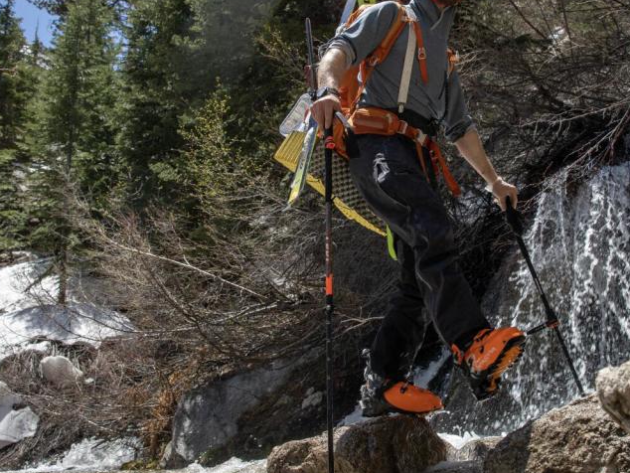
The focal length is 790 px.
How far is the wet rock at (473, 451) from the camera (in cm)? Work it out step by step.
Opposite edges: (453, 448), (499, 441)
Real span: about 28.7 cm
Span in the image = sqrt((499 - 453)^2 + (448 - 441)^2) = 47 px
Depth = focal length * real span / span in the image = 790 * 28.7 / 47 = 482.4 cm
